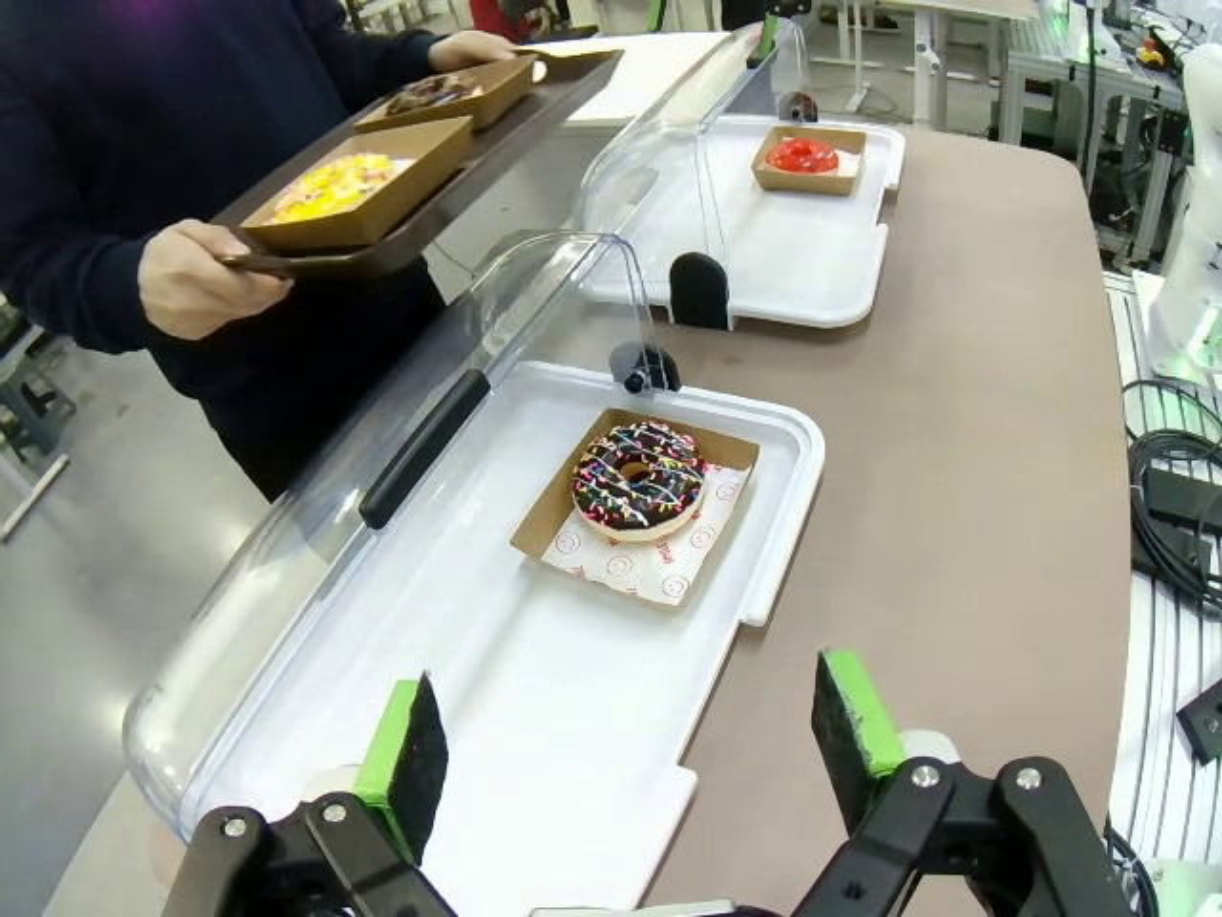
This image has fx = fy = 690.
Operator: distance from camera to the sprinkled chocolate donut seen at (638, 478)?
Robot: The camera is separated from the sprinkled chocolate donut seen at (638, 478) by 47.9 centimetres.
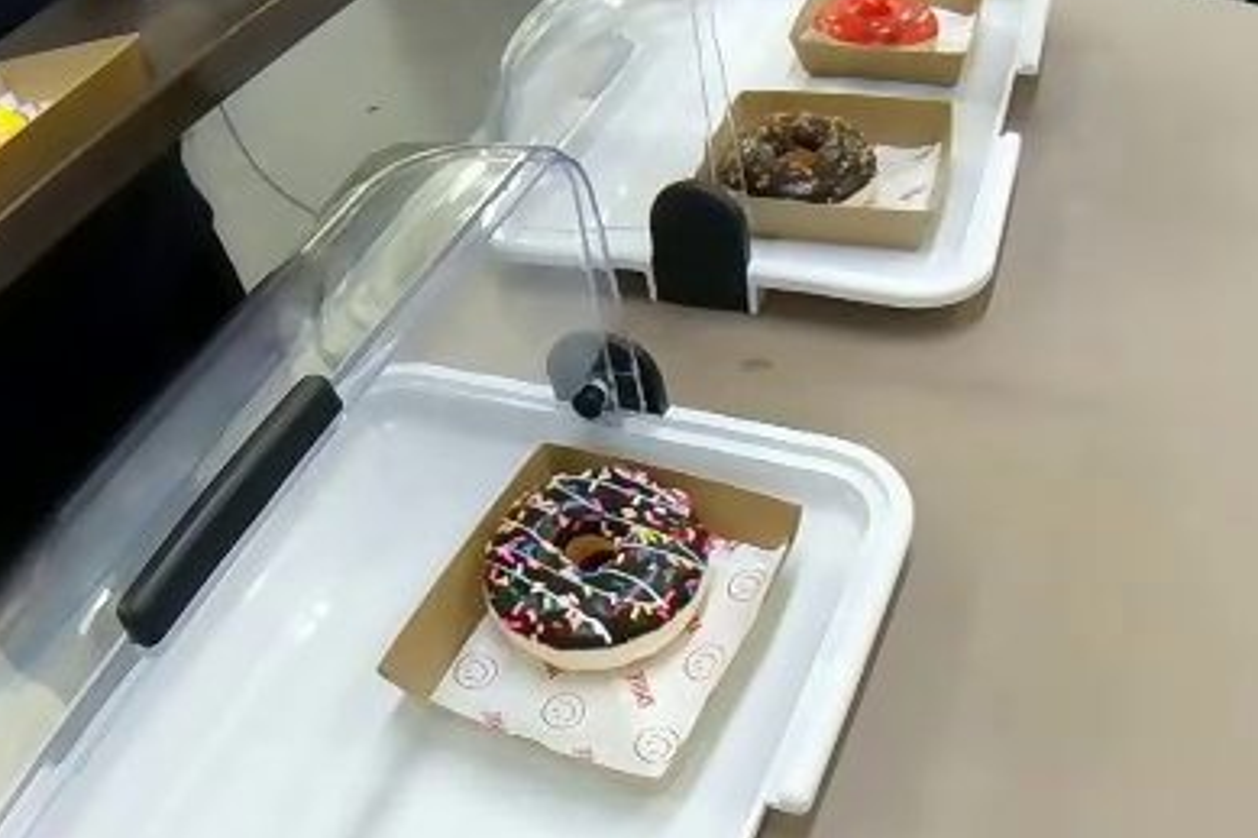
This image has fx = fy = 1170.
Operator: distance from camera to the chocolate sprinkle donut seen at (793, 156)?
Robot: The camera is separated from the chocolate sprinkle donut seen at (793, 156) by 66.2 centimetres.
